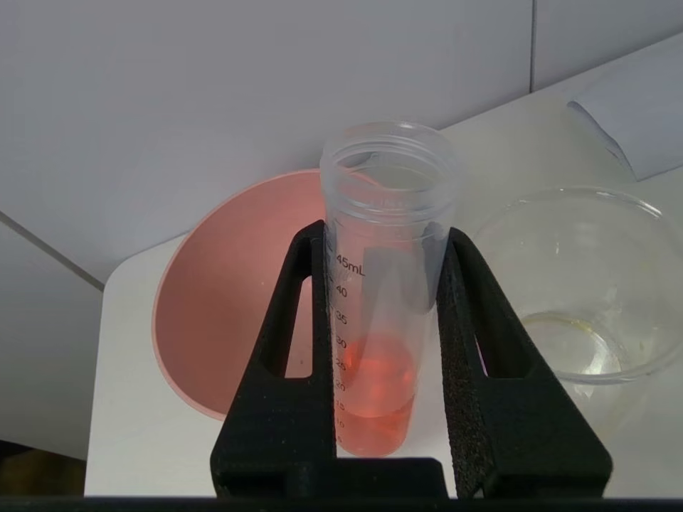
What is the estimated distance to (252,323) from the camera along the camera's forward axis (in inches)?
11.89

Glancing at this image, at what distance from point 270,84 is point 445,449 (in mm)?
247

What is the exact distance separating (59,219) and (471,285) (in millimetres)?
337

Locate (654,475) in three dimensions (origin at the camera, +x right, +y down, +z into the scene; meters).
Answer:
(0.146, 0.102, 0.213)

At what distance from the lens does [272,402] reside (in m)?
0.076

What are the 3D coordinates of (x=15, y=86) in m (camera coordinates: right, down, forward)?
(-0.188, -0.098, 0.260)

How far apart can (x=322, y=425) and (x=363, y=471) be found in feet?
0.039

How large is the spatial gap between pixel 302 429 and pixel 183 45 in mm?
264

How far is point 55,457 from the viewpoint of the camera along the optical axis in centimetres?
118.2

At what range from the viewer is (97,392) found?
1.082 feet

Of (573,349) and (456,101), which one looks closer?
(573,349)

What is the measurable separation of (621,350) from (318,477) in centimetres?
23.6

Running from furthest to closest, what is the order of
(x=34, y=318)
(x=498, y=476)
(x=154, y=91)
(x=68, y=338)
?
(x=68, y=338) → (x=34, y=318) → (x=154, y=91) → (x=498, y=476)

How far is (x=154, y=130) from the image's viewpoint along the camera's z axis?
0.306 meters

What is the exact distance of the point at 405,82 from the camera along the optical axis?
0.331 m

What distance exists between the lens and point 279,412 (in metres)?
0.074

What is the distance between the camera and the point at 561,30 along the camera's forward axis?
1.093 feet

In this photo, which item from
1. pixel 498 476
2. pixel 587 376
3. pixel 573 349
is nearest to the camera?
pixel 498 476

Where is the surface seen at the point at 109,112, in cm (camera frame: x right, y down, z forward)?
(-14.7, -9.1, 28.7)

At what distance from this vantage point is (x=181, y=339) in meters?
0.257

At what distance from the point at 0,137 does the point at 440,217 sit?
11.81 inches

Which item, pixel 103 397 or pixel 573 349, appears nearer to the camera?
pixel 573 349

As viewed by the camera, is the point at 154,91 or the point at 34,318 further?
the point at 34,318
